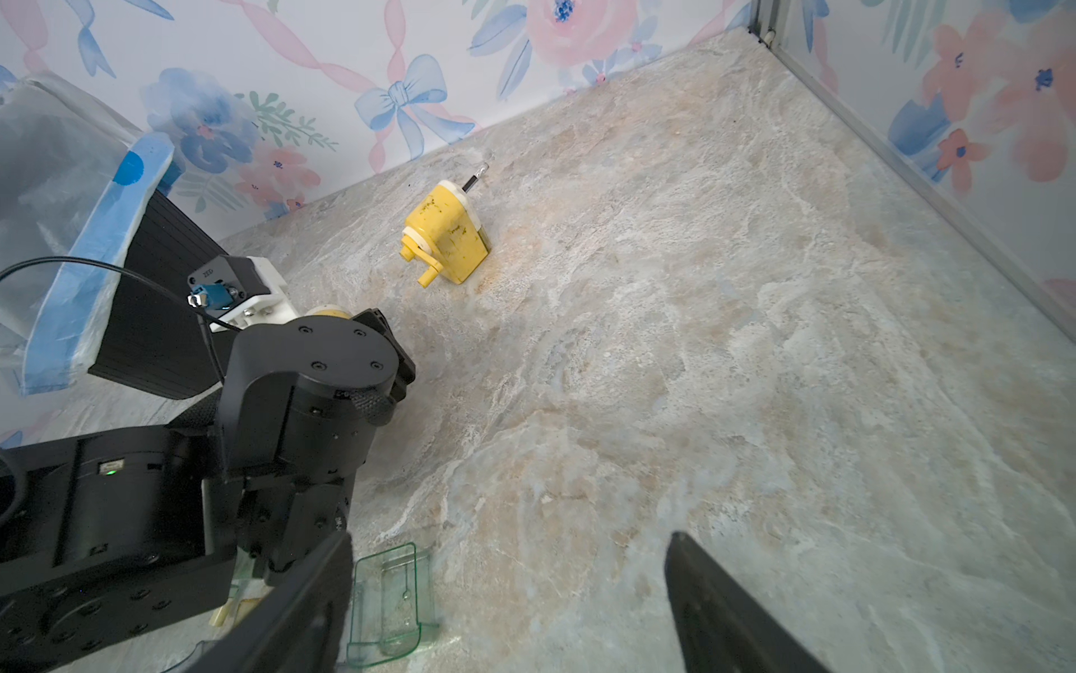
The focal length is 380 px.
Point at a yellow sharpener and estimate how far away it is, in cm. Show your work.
Position in the image: (443, 227)
Endpoints: (413, 210), (474, 268)
Apparent size = √((474 − 413)² + (268 − 210)²) = 84 px
True size ≈ 8.6 cm
Depth = focal length × true size / apparent size = 380 × 8.6 / 84 = 38.9 cm
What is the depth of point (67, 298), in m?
0.323
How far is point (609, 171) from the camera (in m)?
0.442
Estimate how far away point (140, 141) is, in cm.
35.1
